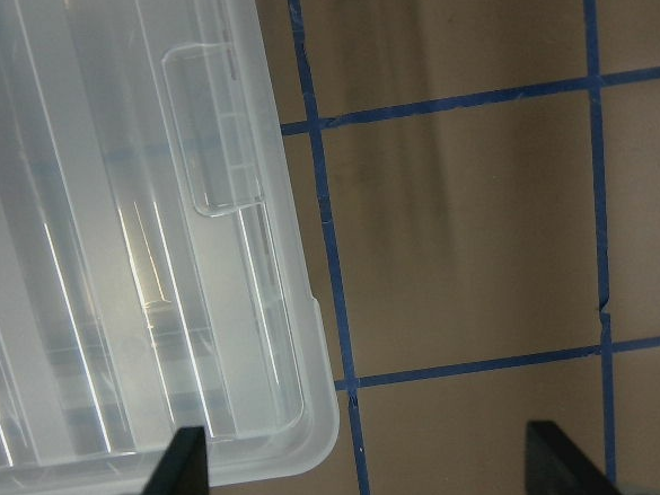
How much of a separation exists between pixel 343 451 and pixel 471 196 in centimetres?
27.0

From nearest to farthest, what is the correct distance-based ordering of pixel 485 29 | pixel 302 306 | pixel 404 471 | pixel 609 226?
1. pixel 302 306
2. pixel 485 29
3. pixel 609 226
4. pixel 404 471

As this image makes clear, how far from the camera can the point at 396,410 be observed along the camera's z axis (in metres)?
0.500

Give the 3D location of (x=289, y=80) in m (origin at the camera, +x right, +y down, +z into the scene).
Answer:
(-0.034, -0.140, 0.440)

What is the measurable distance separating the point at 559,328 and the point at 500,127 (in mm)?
191

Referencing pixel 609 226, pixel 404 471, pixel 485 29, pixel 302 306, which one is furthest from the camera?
pixel 404 471

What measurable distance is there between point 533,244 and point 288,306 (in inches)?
10.80

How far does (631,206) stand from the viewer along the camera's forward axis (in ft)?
1.516

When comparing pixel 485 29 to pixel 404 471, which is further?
pixel 404 471

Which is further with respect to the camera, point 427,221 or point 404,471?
point 404,471

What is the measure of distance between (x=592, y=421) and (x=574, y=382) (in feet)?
0.148

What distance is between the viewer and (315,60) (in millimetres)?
437

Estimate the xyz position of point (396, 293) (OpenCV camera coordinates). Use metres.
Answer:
(0.060, 0.042, 0.477)

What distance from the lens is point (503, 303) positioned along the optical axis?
0.479 m

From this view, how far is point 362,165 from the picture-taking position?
454mm

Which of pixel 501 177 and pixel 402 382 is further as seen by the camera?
pixel 402 382

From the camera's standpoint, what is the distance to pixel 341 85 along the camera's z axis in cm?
44.1

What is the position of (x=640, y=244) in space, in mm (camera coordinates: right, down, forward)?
(276, -3, 468)

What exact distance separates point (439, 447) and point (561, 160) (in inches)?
11.35

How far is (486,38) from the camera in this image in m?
0.435

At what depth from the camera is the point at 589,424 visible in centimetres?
50.3

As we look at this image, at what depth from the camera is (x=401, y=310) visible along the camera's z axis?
0.480 metres

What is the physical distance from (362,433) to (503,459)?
140 millimetres
